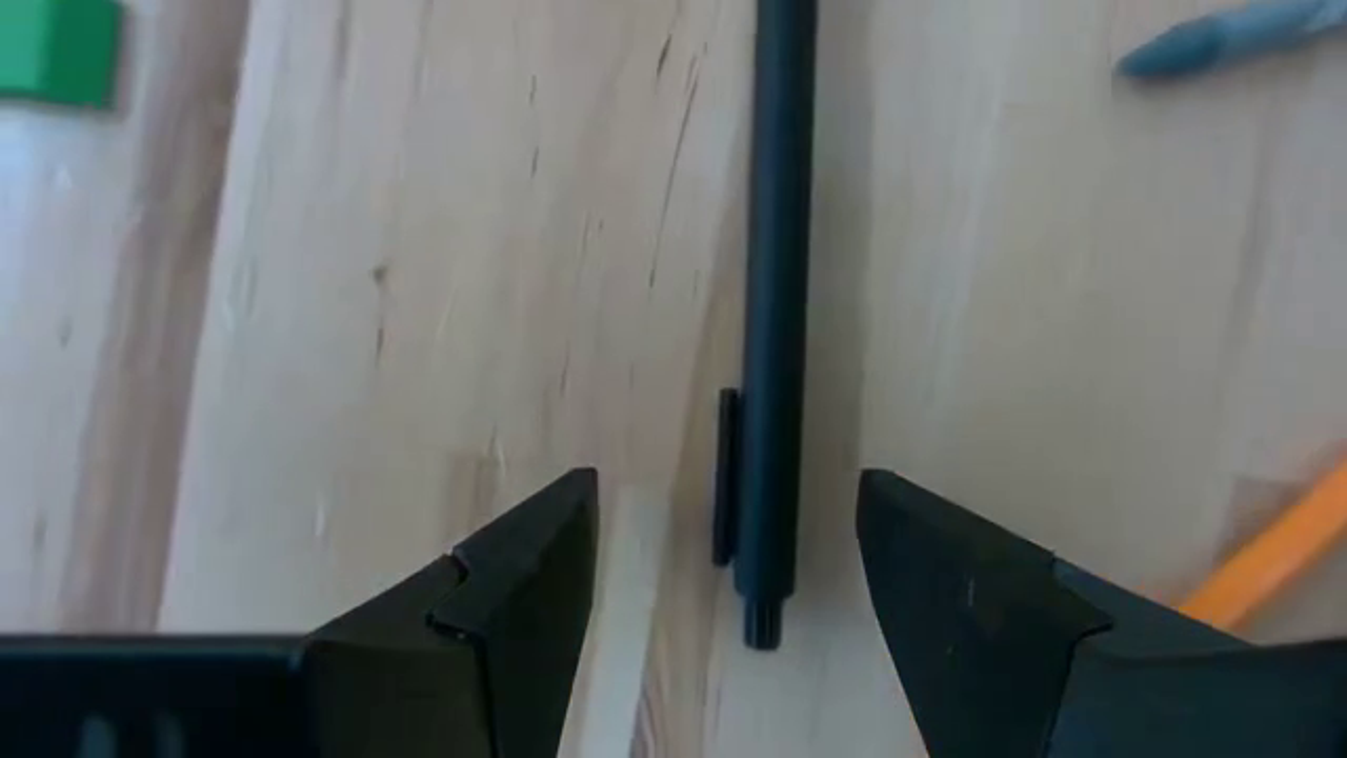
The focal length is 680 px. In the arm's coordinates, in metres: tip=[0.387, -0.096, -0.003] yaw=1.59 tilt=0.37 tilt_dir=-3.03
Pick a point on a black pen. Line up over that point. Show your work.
Black pen: at (777, 316)
Spot straight below the gripper: (740, 501)
Error right in the image ≈ 0.007 m
Error up in the image ≈ 0.030 m
Image right, in the arm's axes = (cos(yaw), sin(yaw)) = (cos(1.59), sin(1.59)) = (-0.019, 1.000)
Image up, in the arm's axes = (-sin(yaw), cos(yaw)) = (-1.000, -0.019)
Move = error right × image right + error up × image up = 0.007 × (-0.019, 1.000) + 0.030 × (-1.000, -0.019) = (-0.030, 0.006) m
Goal = tip + move = (0.387, -0.096) + (-0.030, 0.006) = (0.357, -0.090) m
Length of the move = √((-0.030)² + 0.006²) = 0.031 m
Lined up to begin with (within 0.02 m)? 0.031 ≥ 0.02, so no
